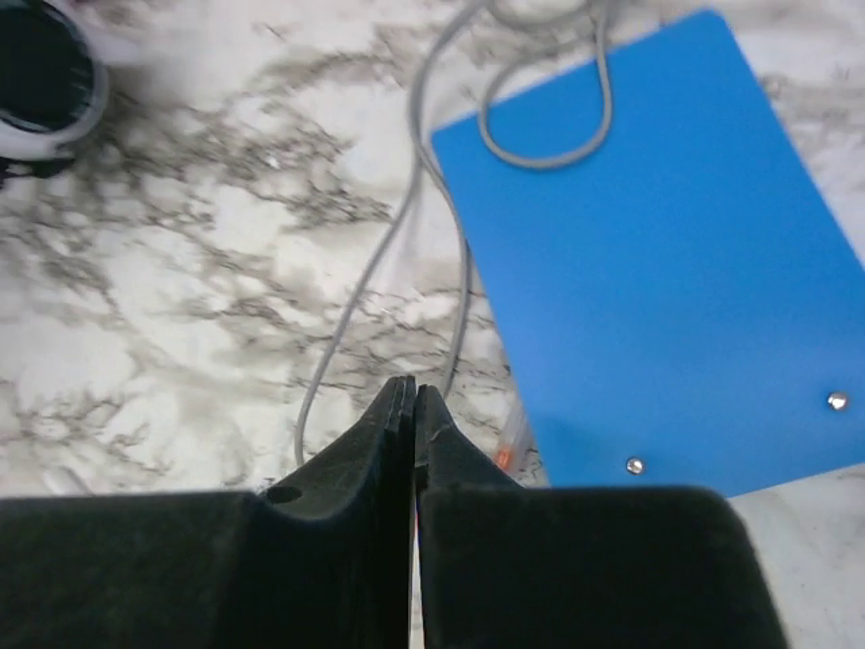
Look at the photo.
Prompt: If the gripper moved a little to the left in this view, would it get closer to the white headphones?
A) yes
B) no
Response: A

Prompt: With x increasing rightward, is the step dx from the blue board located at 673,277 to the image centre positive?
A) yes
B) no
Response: B

